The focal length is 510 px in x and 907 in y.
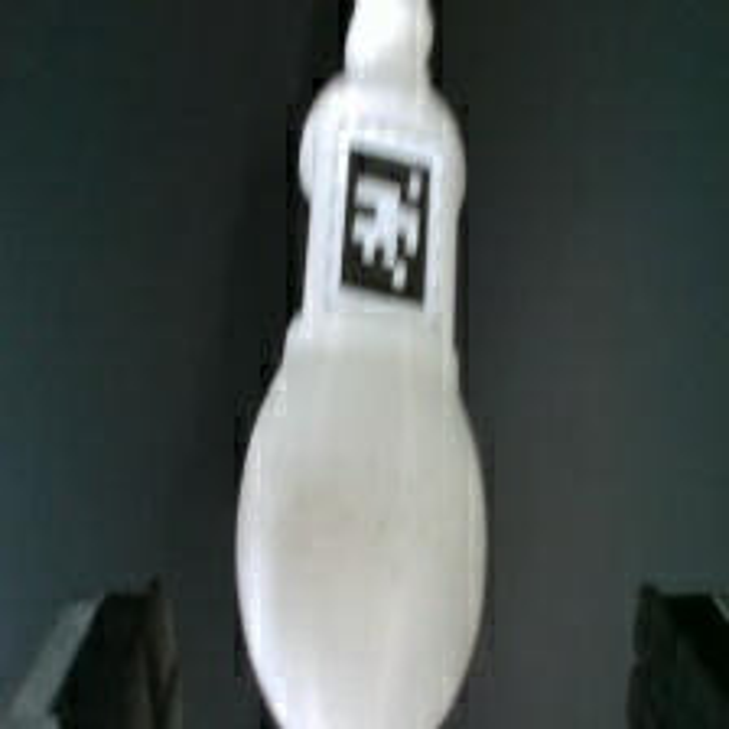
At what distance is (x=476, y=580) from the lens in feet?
0.35

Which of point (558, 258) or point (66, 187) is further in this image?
point (558, 258)

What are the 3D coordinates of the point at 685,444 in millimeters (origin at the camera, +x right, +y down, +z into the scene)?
(106, 16, 174)

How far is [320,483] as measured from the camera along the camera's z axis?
9.9 centimetres

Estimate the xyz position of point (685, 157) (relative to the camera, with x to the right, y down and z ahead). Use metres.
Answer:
(0.109, -0.039, 0.178)

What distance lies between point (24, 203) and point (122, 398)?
0.135 feet

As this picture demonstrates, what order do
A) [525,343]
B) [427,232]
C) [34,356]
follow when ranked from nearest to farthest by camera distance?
[427,232], [34,356], [525,343]

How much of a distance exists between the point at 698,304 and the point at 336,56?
0.13m

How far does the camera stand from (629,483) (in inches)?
6.71

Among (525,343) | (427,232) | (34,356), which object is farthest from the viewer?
(525,343)

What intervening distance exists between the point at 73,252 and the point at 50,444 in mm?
31

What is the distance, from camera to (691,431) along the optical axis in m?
0.17

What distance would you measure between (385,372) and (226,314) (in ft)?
0.22

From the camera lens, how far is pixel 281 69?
158 millimetres

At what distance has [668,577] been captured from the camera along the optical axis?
0.560ft

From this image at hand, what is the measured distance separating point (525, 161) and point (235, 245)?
9.4cm

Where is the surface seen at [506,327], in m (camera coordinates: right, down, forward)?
(0.044, -0.006, 0.166)

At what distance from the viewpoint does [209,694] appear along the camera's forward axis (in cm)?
14.8

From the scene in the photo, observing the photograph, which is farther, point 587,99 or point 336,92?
point 587,99

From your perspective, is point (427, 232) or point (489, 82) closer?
point (427, 232)

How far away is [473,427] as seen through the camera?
16.3cm

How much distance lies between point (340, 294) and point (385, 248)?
12mm

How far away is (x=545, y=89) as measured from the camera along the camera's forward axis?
171 mm
